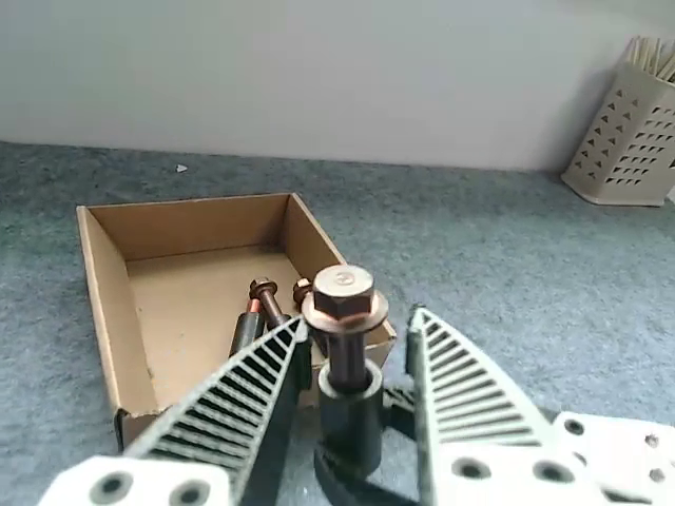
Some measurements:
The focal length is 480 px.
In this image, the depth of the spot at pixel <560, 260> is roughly 484 millimeters.
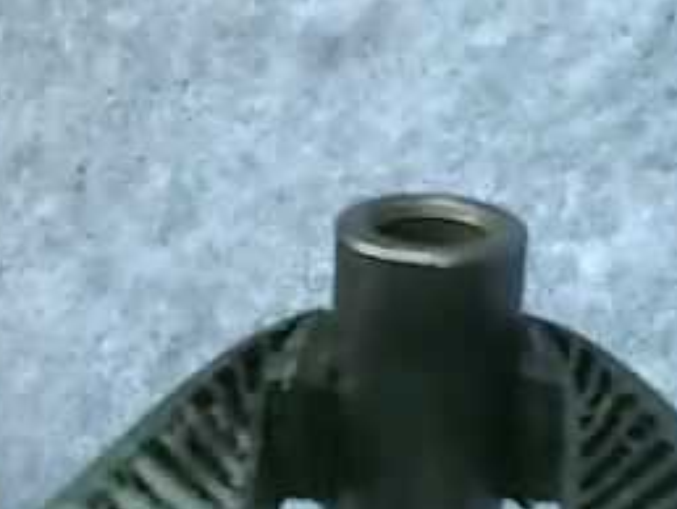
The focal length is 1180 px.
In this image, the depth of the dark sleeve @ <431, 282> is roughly 107 millimeters.
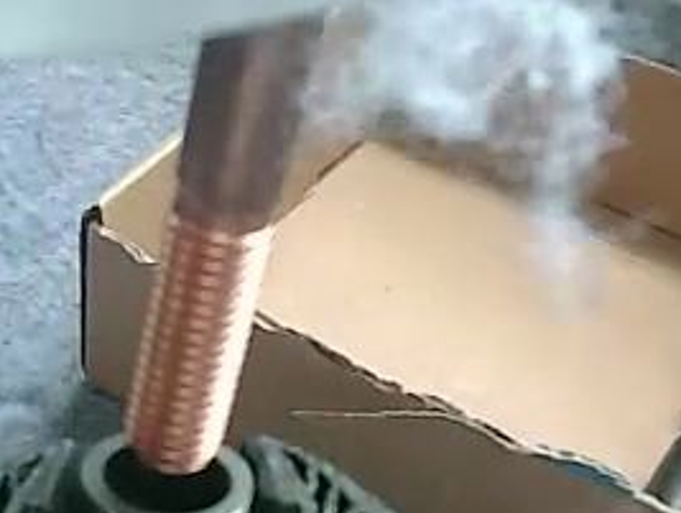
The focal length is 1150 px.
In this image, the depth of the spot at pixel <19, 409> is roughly 258 millimeters.
